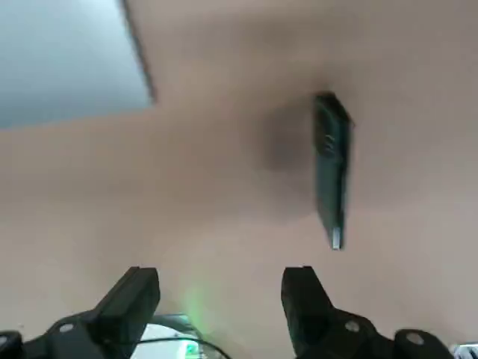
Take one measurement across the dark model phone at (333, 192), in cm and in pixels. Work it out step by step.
Real size ≈ 16.4 cm
Opposite edges: (333, 93), (333, 248)
Size in the image = 248 − 93 = 155 px
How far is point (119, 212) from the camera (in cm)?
37.2
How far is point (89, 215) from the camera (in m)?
0.376
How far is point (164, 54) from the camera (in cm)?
26.1
